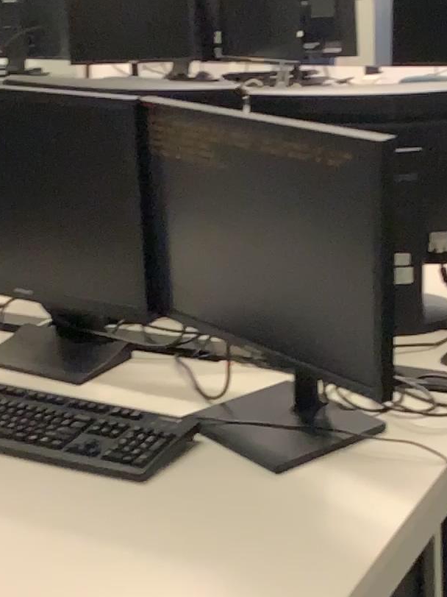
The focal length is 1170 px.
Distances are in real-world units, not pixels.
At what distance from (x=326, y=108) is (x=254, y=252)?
0.43 meters

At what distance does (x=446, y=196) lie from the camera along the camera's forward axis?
2236mm

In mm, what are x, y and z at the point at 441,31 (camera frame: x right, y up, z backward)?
(862, 1053, -4628)

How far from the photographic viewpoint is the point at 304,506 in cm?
158

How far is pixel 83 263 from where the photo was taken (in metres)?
2.02

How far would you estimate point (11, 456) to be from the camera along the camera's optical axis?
1.77m

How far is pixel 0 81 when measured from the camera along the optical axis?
204cm

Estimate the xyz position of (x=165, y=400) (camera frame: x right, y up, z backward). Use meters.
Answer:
(-0.10, -0.17, -1.94)

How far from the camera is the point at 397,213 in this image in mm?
2242

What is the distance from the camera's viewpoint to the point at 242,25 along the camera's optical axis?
4983 mm

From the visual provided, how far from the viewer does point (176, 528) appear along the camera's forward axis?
1548mm

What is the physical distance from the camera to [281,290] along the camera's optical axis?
1695 mm

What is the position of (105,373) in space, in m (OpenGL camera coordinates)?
(-0.21, -0.13, -2.09)
